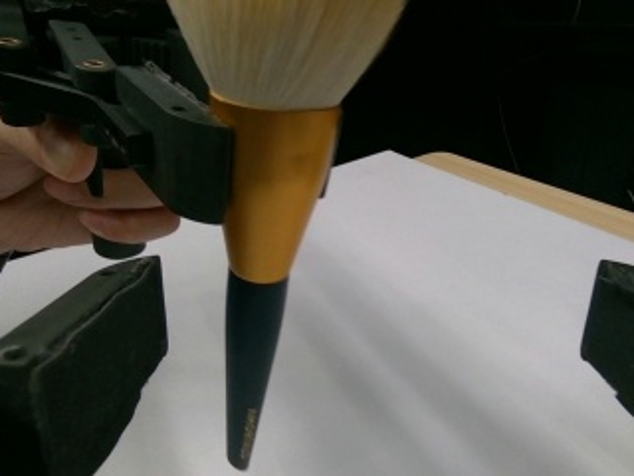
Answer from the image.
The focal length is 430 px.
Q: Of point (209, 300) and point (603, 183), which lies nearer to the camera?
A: Comparing point (209, 300) with point (603, 183), the nearer to the camera is point (209, 300).
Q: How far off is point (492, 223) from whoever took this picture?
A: The image puts point (492, 223) at a depth of 407 mm.
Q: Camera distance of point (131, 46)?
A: From where the picture was taken, point (131, 46) is about 149 mm away.
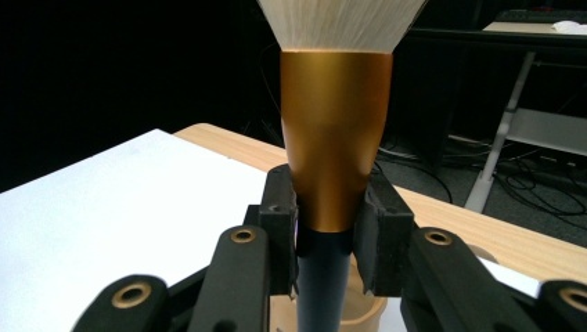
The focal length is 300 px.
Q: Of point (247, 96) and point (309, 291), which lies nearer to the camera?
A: Comparing point (247, 96) with point (309, 291), the nearer to the camera is point (309, 291).
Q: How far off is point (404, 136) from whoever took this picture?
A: The image puts point (404, 136) at a depth of 1607 mm.
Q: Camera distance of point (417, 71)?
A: From where the picture was taken, point (417, 71) is about 1375 mm away.
